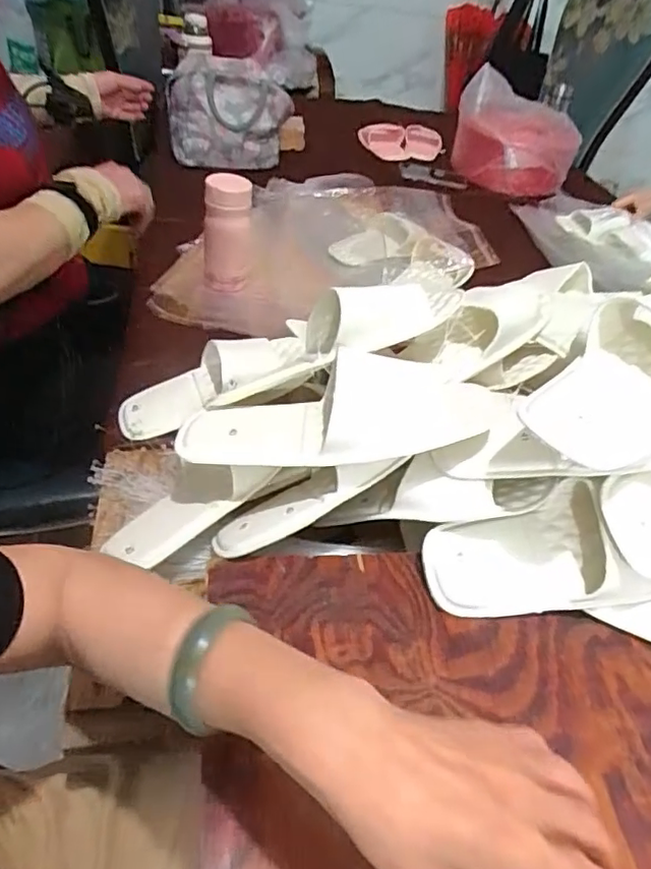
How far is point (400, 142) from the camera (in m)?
1.509
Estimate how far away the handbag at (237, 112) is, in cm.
122.2
